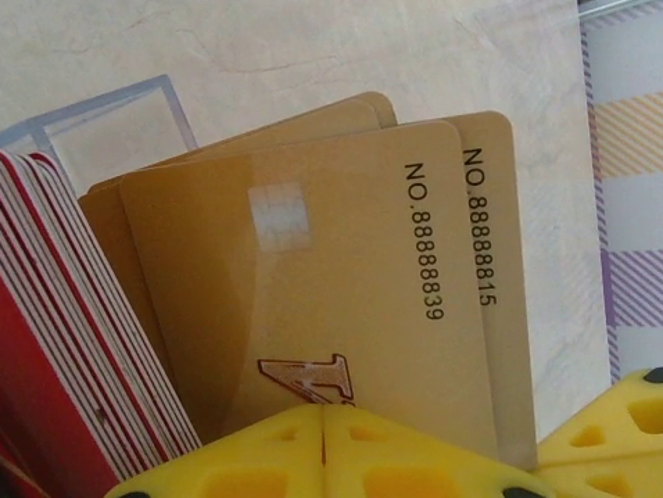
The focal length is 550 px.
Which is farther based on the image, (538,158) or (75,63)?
(538,158)

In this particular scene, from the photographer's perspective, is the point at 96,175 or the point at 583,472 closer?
the point at 583,472

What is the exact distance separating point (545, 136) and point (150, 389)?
0.468m

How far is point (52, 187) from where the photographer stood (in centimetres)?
7.2

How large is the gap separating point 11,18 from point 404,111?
0.208 m

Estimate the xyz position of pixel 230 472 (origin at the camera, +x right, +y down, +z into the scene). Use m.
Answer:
(-0.013, 0.029, 0.070)

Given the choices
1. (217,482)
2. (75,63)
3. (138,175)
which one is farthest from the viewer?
(75,63)

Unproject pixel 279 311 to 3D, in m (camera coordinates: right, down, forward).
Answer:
(-0.009, 0.010, 0.091)

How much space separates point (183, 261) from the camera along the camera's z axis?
0.094 metres

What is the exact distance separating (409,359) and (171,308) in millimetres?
43

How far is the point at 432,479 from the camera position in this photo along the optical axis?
0.071 m

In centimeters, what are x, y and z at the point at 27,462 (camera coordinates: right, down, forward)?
(-4.6, 3.3, 8.2)

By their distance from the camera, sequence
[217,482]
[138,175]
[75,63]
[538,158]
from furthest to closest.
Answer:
[538,158]
[75,63]
[138,175]
[217,482]

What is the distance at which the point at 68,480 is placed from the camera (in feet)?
0.264

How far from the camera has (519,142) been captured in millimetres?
433

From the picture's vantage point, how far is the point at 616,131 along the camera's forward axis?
2.086ft

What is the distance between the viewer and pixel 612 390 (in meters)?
0.110

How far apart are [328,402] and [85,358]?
0.041 metres

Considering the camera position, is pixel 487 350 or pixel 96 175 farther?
pixel 96 175

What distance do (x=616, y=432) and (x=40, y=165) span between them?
0.103 m

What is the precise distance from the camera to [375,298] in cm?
8.6

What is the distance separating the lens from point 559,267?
1.590ft

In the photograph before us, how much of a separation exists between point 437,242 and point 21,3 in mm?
154
